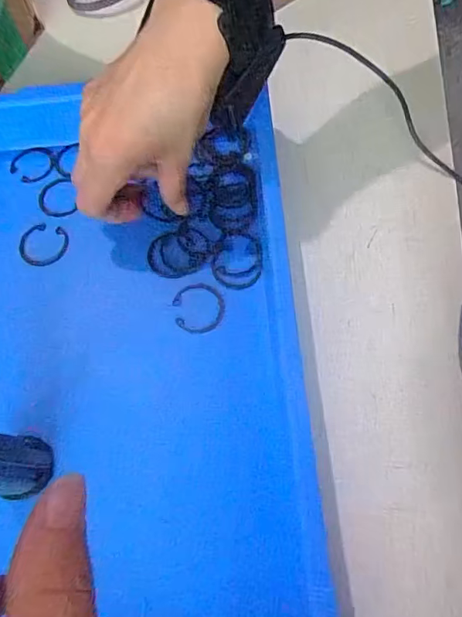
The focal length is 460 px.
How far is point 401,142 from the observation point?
0.376 metres

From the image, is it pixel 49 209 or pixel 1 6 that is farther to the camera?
pixel 1 6

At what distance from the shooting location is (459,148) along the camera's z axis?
0.430 metres

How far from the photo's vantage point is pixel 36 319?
323 millimetres

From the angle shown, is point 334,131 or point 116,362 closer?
point 116,362

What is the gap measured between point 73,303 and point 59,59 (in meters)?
0.258

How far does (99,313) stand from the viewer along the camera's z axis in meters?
0.320

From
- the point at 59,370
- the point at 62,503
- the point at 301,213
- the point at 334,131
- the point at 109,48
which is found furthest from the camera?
the point at 109,48

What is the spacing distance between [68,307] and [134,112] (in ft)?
0.464

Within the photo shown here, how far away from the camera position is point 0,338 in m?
0.318

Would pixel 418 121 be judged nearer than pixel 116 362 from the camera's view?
No

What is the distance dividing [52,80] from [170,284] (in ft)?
0.849

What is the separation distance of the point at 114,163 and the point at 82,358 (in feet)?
0.420

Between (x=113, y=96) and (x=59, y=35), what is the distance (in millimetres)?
253

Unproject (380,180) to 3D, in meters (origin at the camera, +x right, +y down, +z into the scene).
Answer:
(0.117, -0.100, 0.361)

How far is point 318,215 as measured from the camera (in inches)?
13.75

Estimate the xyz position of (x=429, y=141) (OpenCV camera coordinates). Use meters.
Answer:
(0.188, -0.158, 0.437)

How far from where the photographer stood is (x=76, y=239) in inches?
13.65

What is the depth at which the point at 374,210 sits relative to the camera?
34.9 cm

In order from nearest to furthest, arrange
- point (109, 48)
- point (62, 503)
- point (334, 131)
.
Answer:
1. point (62, 503)
2. point (334, 131)
3. point (109, 48)

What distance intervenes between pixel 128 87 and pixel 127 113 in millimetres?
13

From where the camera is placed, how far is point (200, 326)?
318mm

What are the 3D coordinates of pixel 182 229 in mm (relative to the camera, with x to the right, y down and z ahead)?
(-36, -59, 343)
